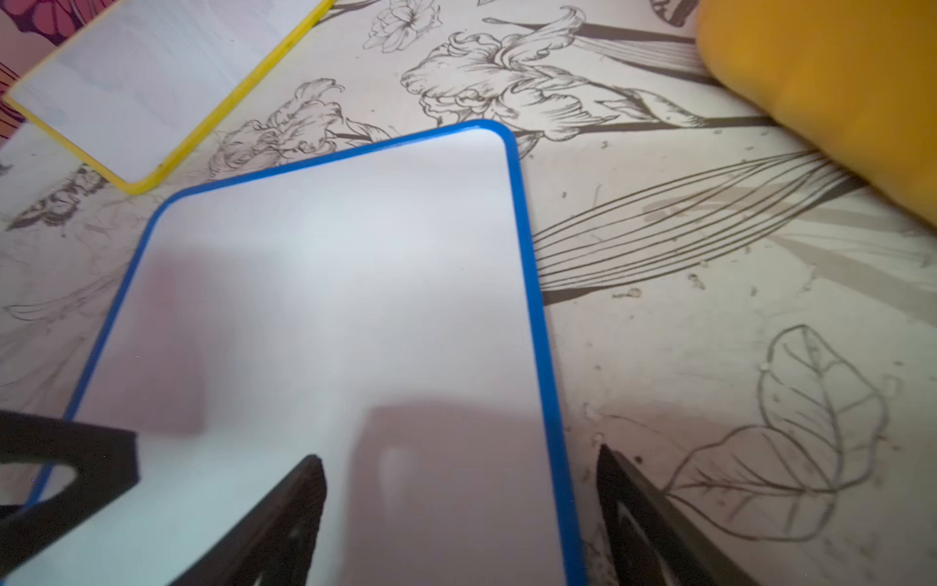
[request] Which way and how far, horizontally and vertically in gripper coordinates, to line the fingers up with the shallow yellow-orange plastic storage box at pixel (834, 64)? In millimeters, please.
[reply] Shift 112 mm right and 100 mm up.
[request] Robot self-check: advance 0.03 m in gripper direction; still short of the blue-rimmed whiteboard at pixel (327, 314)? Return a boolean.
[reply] true
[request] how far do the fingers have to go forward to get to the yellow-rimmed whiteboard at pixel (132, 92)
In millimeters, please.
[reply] 241 mm or so.
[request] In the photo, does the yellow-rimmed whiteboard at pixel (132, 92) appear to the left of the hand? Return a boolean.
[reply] true
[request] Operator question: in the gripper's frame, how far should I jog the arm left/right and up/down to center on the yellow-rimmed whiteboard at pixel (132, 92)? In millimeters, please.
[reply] It's 272 mm left and 101 mm up in the gripper's frame.
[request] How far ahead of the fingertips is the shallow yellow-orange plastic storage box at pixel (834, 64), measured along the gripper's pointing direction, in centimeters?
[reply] That'd be 5.5 cm.
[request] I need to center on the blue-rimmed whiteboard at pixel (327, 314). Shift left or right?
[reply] Left for the blue-rimmed whiteboard at pixel (327, 314).
